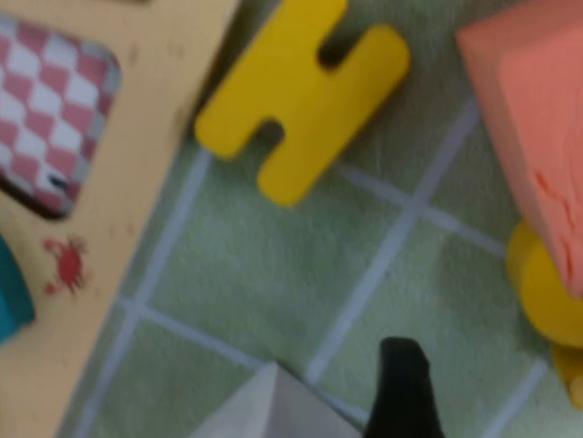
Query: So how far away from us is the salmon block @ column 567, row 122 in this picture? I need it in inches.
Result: 3.1 inches.
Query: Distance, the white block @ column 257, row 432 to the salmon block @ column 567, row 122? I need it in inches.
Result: 3.1 inches.
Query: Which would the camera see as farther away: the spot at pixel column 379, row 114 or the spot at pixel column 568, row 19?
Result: The spot at pixel column 379, row 114.
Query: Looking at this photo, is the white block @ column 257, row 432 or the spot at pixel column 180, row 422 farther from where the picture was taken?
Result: The spot at pixel column 180, row 422.
